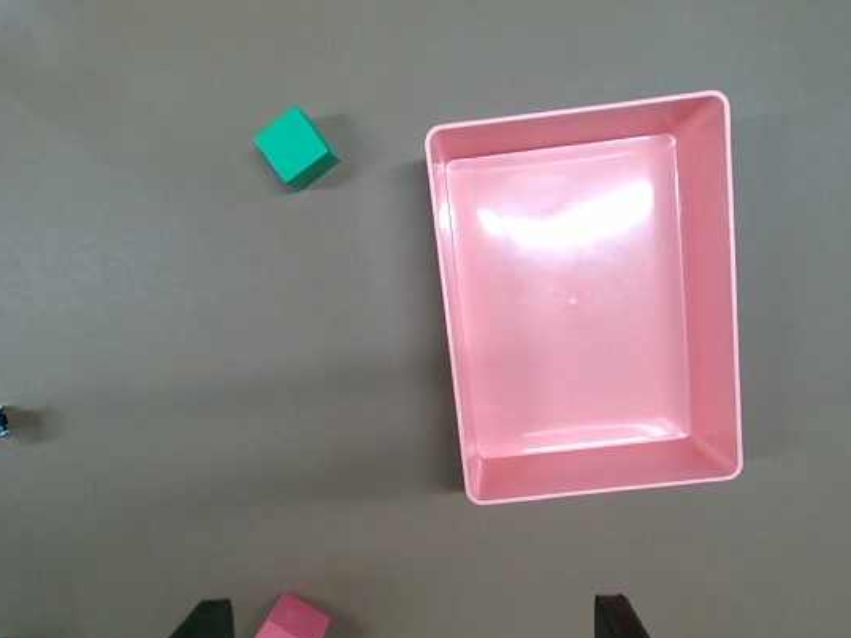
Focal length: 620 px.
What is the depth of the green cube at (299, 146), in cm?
54.2
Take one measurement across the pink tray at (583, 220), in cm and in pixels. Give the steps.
Real size ≈ 32.1 cm
Edge pixels: (575, 109), (617, 490)
Apparent size = √((617 - 575)² + (490 - 109)²) = 383 px
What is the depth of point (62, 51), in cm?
57.6
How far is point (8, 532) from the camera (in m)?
0.669
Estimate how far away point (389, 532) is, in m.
0.653
